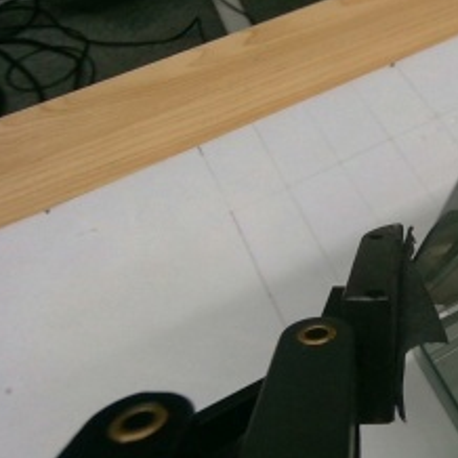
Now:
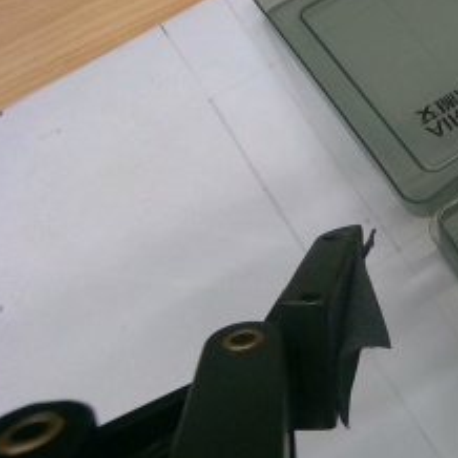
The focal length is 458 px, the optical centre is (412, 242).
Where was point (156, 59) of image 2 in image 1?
[190, 174]
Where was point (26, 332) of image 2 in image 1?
[27, 416]
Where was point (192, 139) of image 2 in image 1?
[211, 245]
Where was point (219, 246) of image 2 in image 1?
[222, 345]
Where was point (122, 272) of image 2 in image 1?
[129, 362]
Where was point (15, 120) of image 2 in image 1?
[59, 218]
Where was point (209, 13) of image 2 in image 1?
[240, 139]
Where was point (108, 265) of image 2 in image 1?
[117, 355]
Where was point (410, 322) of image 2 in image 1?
[391, 430]
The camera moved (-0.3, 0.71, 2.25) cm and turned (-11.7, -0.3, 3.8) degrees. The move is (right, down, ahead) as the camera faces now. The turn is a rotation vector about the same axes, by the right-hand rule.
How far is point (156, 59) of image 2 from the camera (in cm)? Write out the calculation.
Same point in image 1: (190, 174)
Lens distortion: small
Corrected for the turn = (190, 174) rotated by (11.7, 0.3, -3.8) degrees = (175, 90)
Shift in y = 90 - 59 = 31 px
Pixels from centre = 90 - 242 = -152 px
Depth = (focal length · move down - pixels from centre · move ahead) / shift = (458 · 0.71 - (-152) · 2.25) / 31 = (325.18 - (-342)) / 31 = 667.18 / 31 = 21.5 cm
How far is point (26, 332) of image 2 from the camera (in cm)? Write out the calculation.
Same point in image 1: (27, 416)
Lens distortion: too large to triangulate
Depth by eye ≈ 17.4 cm
